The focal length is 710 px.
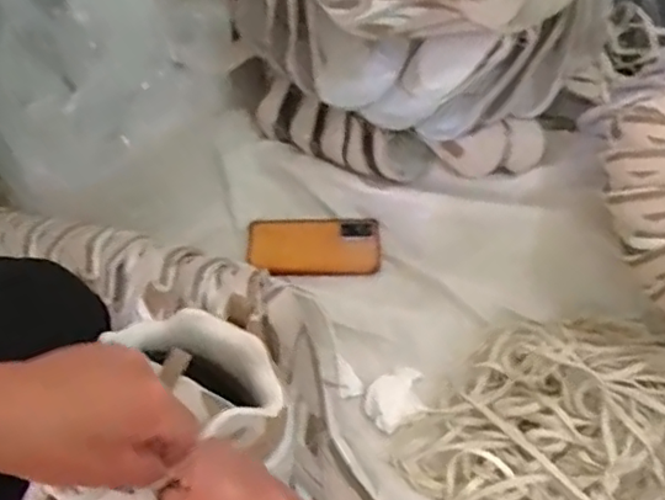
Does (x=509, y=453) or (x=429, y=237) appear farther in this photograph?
(x=429, y=237)

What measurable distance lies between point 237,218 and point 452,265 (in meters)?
0.281

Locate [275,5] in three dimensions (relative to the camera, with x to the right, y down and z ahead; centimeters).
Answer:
(-7.0, -29.9, 86.9)

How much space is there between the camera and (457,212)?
85.5 centimetres

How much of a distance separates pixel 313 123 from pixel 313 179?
7.5cm

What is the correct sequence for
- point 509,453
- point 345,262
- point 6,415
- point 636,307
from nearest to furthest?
point 6,415 < point 509,453 < point 636,307 < point 345,262

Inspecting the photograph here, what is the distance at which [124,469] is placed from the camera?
32.0cm

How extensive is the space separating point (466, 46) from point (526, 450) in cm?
47.0

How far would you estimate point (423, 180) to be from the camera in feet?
3.149

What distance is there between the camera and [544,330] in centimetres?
79.5

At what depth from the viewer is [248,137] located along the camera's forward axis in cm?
93.7

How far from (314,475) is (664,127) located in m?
0.487

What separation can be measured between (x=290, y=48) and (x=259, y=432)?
0.605m

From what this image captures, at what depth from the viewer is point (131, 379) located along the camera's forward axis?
12.53 inches

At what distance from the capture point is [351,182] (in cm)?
92.0

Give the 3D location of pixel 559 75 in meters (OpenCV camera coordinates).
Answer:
(0.278, -0.214, 0.879)

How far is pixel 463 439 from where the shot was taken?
73.5 cm

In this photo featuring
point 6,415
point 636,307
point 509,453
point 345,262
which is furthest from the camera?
point 345,262

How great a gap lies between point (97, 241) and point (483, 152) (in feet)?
1.565

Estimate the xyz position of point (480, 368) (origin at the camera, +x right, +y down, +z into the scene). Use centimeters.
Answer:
(16.2, 13.0, 78.0)

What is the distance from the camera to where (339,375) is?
80.1 cm

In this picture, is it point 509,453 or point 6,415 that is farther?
point 509,453
